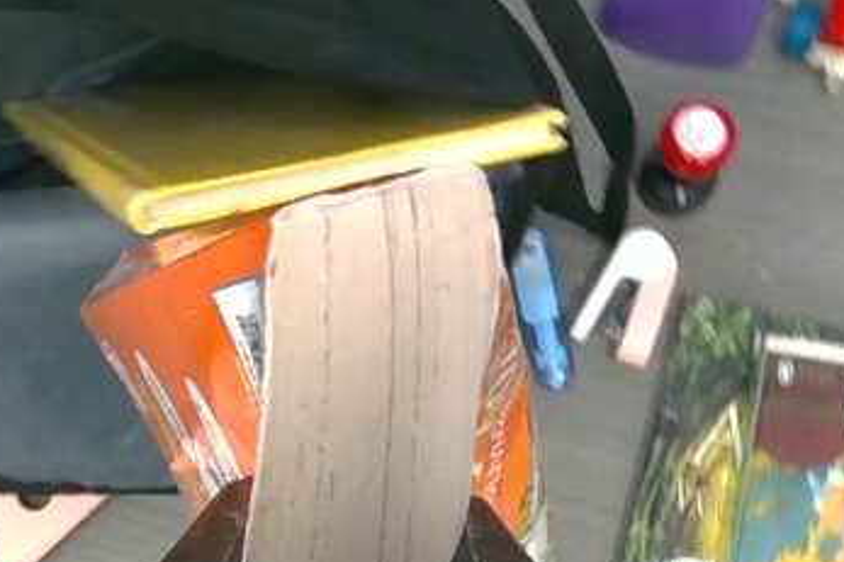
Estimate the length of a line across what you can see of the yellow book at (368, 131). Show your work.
Physical size ≈ 16.7 cm
Opposite edges: (65, 170), (550, 108)
Size in pixels = √((550 - 65)² + (170 - 108)²) = 489 px
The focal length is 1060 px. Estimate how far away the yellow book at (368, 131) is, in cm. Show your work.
Distance from the camera = focal length · physical size / size in pixels = 1060 · 16.7 / 489 = 36.2 cm
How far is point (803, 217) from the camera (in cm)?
56.0
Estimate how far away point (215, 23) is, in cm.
28.6
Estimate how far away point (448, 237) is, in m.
0.12
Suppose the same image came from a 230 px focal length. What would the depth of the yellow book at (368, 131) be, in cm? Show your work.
Distance from the camera = focal length · physical size / size in pixels = 230 · 16.7 / 489 = 7.9 cm
